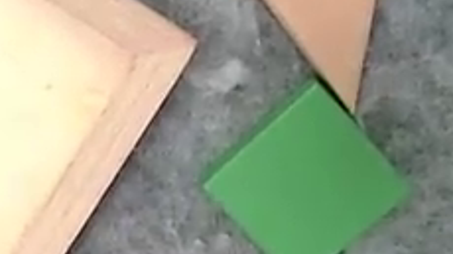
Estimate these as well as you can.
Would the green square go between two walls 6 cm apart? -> Yes
